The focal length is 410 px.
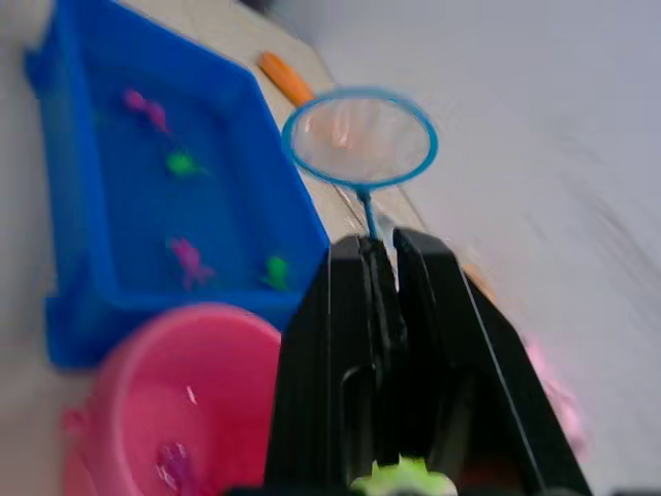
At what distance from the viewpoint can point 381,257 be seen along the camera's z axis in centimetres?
8.2

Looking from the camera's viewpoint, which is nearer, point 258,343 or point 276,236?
point 258,343

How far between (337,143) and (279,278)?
6.96 inches

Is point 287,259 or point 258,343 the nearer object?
point 258,343

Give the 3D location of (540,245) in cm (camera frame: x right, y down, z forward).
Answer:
(32.3, 0.0, 62.2)

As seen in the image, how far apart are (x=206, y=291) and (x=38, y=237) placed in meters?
0.110

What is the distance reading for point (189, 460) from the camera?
0.700 feet

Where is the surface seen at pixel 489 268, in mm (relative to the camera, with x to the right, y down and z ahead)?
(257, 37, 659)

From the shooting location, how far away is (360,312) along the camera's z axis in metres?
0.065

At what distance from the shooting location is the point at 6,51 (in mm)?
303

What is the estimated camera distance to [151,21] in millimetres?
319

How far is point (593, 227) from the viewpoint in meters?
0.586

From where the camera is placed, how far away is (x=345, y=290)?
0.068m

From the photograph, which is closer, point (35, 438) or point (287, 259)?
point (35, 438)

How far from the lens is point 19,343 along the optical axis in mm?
206

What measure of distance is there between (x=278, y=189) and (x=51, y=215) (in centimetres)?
16.8

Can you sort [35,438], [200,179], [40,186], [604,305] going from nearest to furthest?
[35,438], [40,186], [200,179], [604,305]

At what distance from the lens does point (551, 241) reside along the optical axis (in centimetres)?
61.4

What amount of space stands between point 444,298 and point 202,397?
0.655 feet

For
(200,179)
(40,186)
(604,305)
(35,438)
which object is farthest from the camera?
(604,305)

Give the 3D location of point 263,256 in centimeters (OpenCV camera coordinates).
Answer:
(-6.0, 1.0, 35.2)

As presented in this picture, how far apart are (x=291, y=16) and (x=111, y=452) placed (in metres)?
0.989

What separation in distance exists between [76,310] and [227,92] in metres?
0.265
